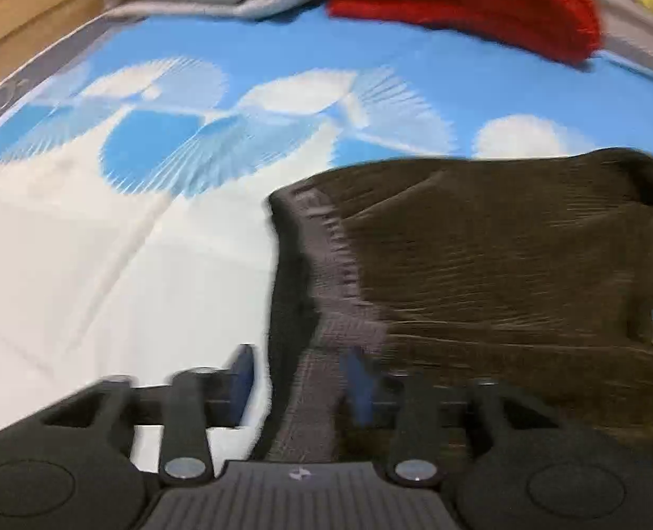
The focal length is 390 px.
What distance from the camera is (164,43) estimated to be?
24.92 inches

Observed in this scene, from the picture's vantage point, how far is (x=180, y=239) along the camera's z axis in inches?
13.41

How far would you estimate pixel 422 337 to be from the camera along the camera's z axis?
267mm

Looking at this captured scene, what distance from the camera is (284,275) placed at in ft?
0.987

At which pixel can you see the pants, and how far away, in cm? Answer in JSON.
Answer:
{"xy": [498, 287], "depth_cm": 30.0}

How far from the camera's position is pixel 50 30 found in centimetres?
64.5

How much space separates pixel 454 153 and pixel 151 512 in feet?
1.493

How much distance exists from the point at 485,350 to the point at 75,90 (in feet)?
2.335

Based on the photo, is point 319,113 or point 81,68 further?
point 81,68

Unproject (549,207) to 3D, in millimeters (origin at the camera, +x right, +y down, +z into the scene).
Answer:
(236, -60, 364)

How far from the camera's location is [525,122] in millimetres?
488

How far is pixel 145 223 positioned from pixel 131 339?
0.413 ft

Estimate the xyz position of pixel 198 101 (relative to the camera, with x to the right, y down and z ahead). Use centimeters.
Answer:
(-17.4, -22.6, 48.8)

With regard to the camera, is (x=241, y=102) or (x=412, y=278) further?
(x=241, y=102)

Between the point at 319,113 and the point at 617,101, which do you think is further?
the point at 617,101

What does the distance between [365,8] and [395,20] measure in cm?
6.6

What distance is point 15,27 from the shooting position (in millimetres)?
544

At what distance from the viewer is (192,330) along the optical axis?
0.288 metres
